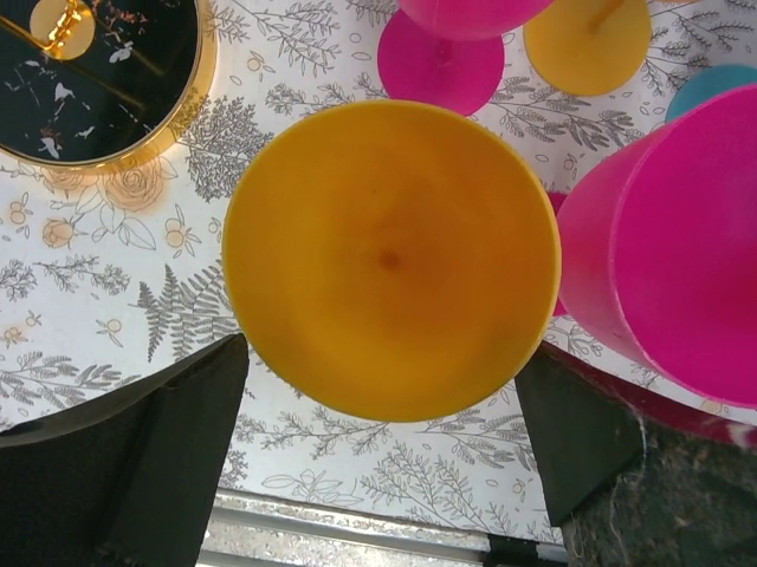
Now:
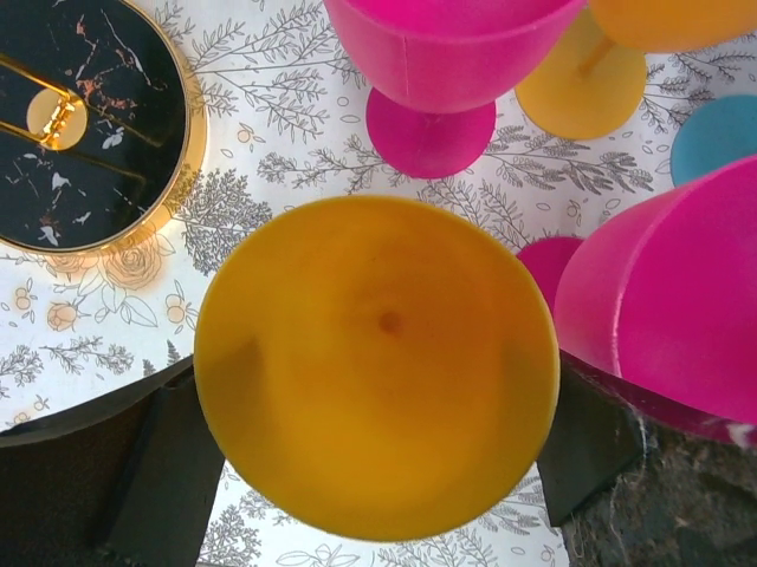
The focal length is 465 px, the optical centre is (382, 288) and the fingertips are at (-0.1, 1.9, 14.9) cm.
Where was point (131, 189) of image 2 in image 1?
[137, 107]
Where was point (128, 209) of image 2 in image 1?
[131, 128]
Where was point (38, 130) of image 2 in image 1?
[42, 36]
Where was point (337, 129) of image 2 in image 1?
[348, 65]
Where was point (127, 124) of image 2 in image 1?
[136, 39]
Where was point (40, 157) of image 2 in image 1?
[43, 66]
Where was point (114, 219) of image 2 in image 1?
[117, 136]
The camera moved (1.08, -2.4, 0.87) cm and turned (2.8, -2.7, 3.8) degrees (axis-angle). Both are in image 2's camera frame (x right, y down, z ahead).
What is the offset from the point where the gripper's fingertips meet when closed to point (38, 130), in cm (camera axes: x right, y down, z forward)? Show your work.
In image 1: (42, 36)
Lens distortion: small
Without the rotation = (42, 36) rotated by (-2.8, 2.7, -3.8) degrees = (68, 93)
Shift in y = 93 - 130 = -37 px
Pixels from centre = 93 - 288 = -195 px
Depth = (focal length * move down - pixels from centre * move ahead) / shift = (465 * (-2.4) - (-195) * 0.87) / (-37) = (-1116 - (-169.65)) / (-37) = -946.35 / (-37) = 25.6 cm
Right of the camera ~ -19.2 cm
Down from the camera ~ -8.9 cm
From the fingertips = (right, down, depth) - fingertips = (-19.2, -8.9, 25.6) - (-0.1, 1.9, 14.9) = (-19.1, -10.8, 10.7) cm
Would closing now pinch that exact spot? no
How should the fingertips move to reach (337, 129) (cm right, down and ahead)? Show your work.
In image 1: (348, 65)
Lens distortion: small
Without the rotation = (348, 65) rotated by (-2.8, 2.7, -3.8) degrees = (357, 95)
Shift in y = 95 - 129 = -34 px
Pixels from centre = 95 - 288 = -193 px
Depth = (focal length * move down - pixels from centre * move ahead) / shift = (465 * (-2.4) - (-193) * 0.87) / (-34) = (-1116 - (-167.91)) / (-34) = -948.09 / (-34) = 27.9 cm
Right of the camera = (x - centre x) * depth / focal length = (337 - 382) * 27.9 / 465 = -2.7 cm
Down from the camera = (y - centre y) * depth / focal length = (129 - 288) * 27.9 / 465 = -9.5 cm
From the fingertips = (right, down, depth) - fingertips = (-2.7, -9.5, 27.9) - (-0.1, 1.9, 14.9) = (-2.6, -11.4, 13.0) cm
Would closing now pinch that exact spot? no
